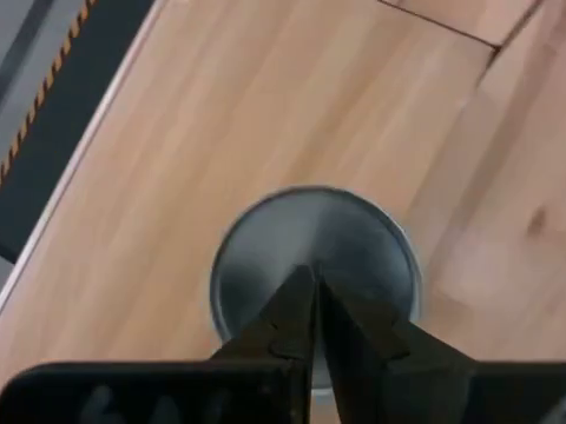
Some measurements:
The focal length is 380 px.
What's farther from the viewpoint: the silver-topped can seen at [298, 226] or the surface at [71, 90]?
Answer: Of the silver-topped can seen at [298, 226] and the surface at [71, 90], the more remote from the camera is the surface at [71, 90].
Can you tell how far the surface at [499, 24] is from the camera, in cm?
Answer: The z-distance from the camera to the surface at [499, 24] is 25.5 centimetres.
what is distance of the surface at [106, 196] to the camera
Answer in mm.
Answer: From the viewpoint of this photo, the surface at [106, 196] is 243 millimetres away.
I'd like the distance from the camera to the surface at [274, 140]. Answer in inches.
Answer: The depth of the surface at [274, 140] is 8.9 inches.
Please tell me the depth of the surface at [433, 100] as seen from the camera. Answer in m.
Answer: The surface at [433, 100] is at a depth of 0.213 metres.
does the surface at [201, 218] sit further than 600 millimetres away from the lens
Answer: No
